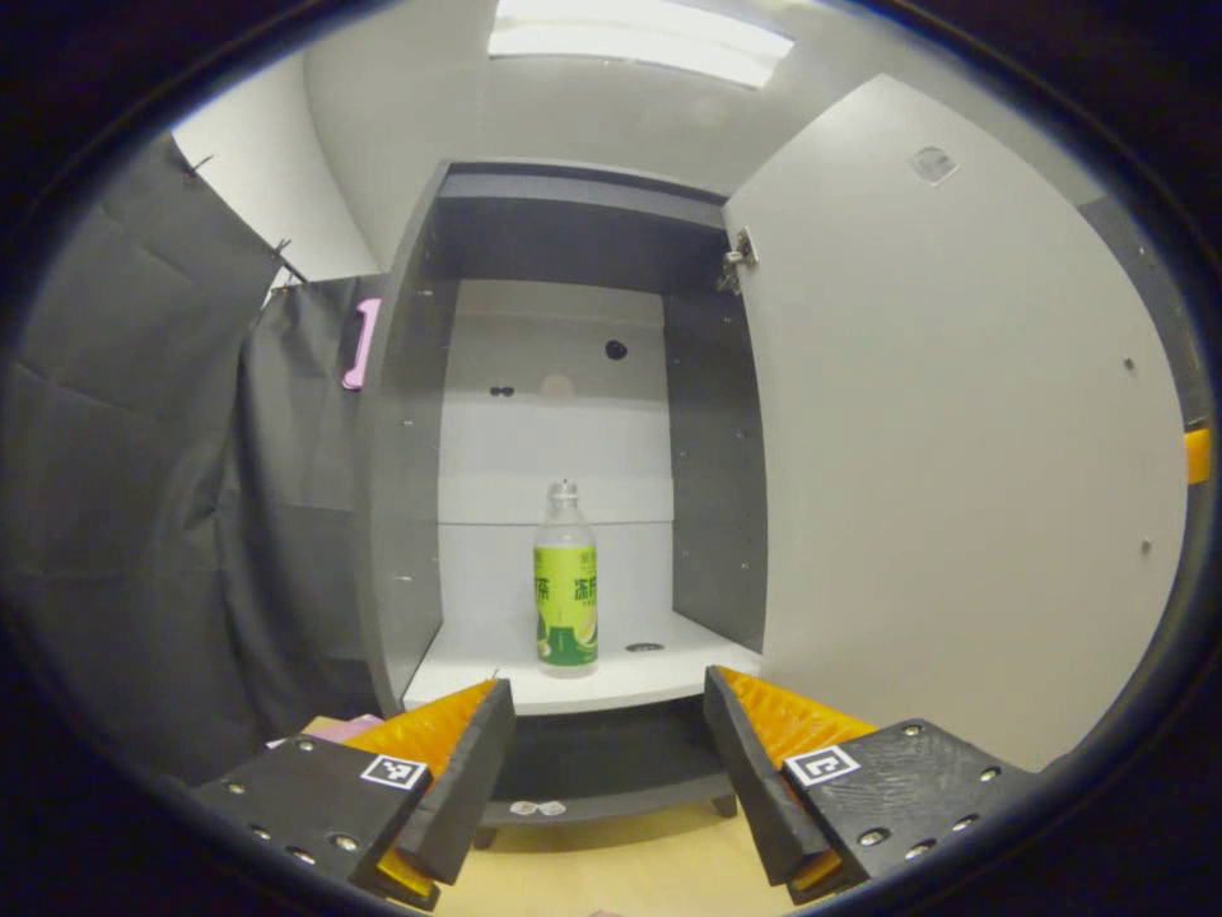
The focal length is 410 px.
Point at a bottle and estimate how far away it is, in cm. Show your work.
Pixel: (563, 577)
Edge pixels: (533, 577), (595, 574)
Span in pixels = √((595 − 533)² + (577 − 574)²) = 62 px
Actual span ≈ 6.0 cm
Distance = focal length × actual span / span in pixels = 410 × 6.0 / 62 = 39.7 cm
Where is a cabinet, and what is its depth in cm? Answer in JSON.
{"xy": [559, 432], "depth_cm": 64.1}
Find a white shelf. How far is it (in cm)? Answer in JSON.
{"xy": [600, 683], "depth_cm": 35.4}
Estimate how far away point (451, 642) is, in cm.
45.7
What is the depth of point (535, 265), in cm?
60.0
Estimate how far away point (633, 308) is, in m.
0.70
